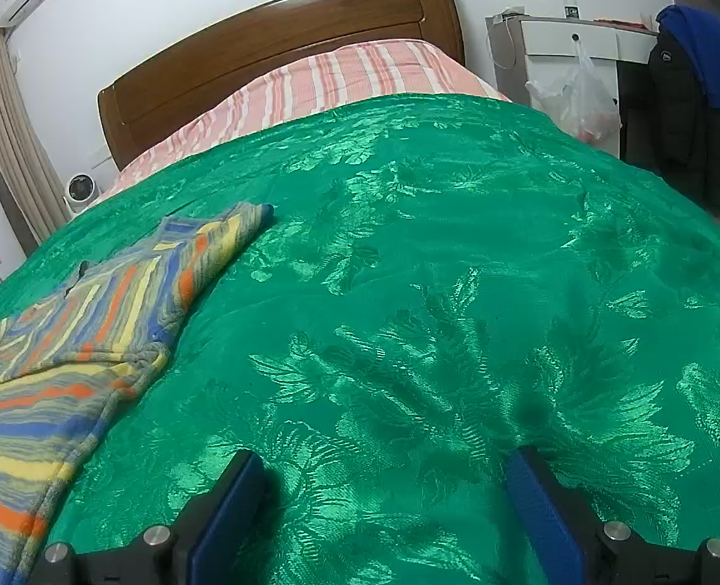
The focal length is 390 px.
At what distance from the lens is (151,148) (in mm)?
1544

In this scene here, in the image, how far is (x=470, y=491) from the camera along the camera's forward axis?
3.50 inches

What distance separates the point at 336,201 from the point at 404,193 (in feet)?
0.18

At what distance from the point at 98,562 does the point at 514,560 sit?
9.8 centimetres

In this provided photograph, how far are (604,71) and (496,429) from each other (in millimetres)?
1619

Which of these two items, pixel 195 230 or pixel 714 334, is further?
pixel 195 230

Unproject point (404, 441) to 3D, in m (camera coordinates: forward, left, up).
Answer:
(0.107, -0.013, -0.044)

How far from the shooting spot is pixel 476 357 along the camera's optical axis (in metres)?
0.12

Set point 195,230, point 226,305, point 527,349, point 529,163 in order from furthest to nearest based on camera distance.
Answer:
point 195,230, point 529,163, point 226,305, point 527,349

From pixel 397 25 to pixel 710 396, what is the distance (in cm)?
175.3

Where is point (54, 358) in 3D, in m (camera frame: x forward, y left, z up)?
(0.197, 0.209, -0.035)

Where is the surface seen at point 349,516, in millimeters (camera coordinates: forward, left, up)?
(90, 3, -59)

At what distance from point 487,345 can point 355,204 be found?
0.16 m

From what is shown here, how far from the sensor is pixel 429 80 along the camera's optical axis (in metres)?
1.10

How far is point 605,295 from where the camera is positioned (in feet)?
0.42

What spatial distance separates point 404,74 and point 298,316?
125.8cm

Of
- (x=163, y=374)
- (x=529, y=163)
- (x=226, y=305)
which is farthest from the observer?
(x=529, y=163)

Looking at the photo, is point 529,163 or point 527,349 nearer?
point 527,349

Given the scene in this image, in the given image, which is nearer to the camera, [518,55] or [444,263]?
[444,263]

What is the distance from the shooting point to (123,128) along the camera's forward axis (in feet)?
5.18

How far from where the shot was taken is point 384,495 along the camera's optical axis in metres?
0.09

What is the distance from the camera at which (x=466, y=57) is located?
4.979 feet

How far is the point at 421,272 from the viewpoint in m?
0.17
